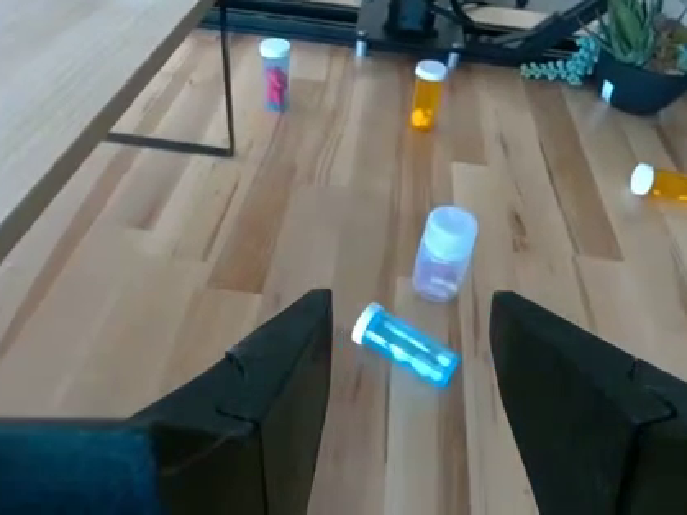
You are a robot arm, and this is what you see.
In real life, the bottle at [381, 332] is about 64 millimeters long.
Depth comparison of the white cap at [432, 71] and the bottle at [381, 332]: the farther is the white cap.
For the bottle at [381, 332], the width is 23 millimeters.
